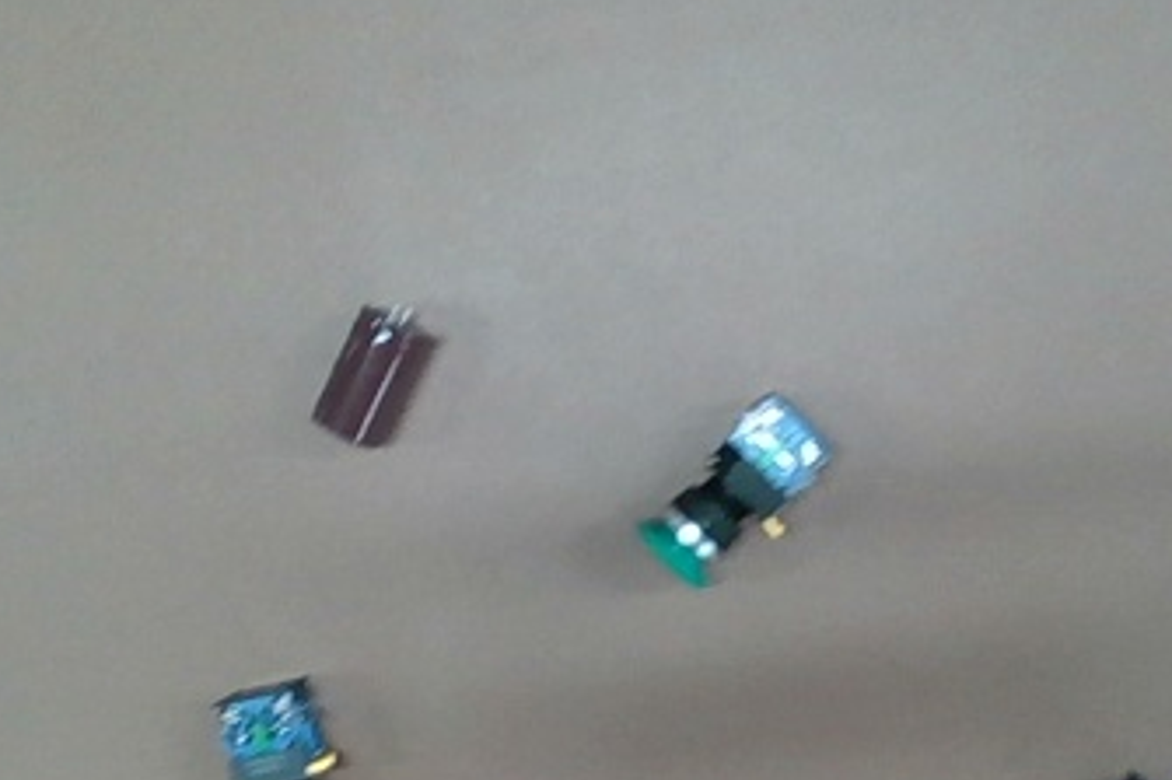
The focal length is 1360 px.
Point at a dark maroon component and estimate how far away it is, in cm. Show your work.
Position in the image: (386, 351)
Edges: (345, 439), (406, 310)
Size in the image = √((406 − 345)² + (439 − 310)²) = 143 px
Physical size ≈ 5.7 cm
Distance = focal length × physical size / size in the image = 1360 × 5.7 / 143 = 54.2 cm
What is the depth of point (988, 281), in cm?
53.5
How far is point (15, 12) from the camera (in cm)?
54.6
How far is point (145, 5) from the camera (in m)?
0.54
